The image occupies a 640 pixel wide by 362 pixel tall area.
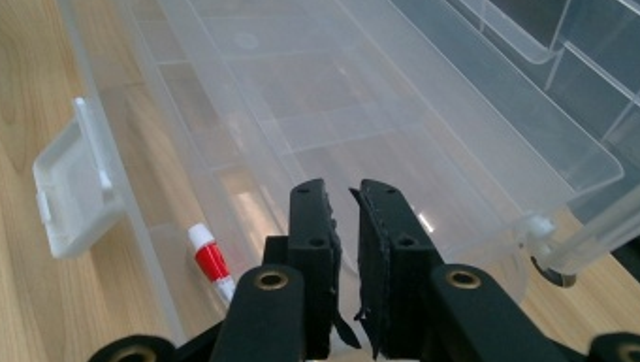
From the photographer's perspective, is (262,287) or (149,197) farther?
(149,197)

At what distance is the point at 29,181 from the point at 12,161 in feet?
0.07

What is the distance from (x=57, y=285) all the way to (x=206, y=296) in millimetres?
88

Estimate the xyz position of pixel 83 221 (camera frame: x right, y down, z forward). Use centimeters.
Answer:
(-11.7, 2.0, 19.9)

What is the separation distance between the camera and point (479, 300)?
0.217 ft

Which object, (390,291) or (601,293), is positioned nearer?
(390,291)

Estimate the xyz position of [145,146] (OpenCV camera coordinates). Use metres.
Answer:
(-0.140, -0.028, 0.326)

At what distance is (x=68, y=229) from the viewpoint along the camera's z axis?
211mm

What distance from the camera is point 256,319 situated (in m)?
0.06

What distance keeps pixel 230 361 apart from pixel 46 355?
22.6 centimetres

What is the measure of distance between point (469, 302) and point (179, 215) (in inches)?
10.34

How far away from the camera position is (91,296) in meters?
0.24

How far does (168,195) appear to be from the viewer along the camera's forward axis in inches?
11.95

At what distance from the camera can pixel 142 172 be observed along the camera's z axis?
0.31m

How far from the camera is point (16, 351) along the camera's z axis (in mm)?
214

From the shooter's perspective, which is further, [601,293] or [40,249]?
[601,293]

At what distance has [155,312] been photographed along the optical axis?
0.819ft
